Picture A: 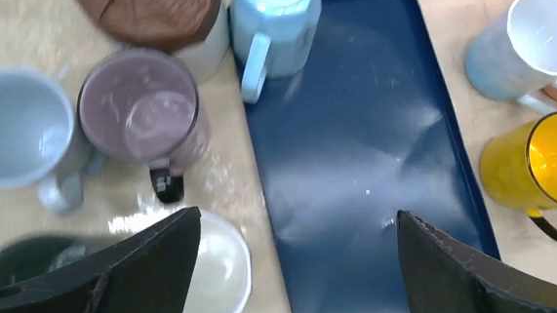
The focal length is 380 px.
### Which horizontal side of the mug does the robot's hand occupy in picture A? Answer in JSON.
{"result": "left"}

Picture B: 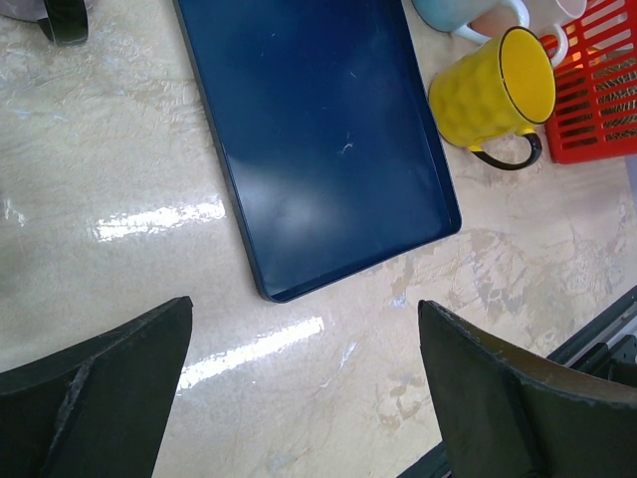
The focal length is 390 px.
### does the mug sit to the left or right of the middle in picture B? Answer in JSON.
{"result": "right"}

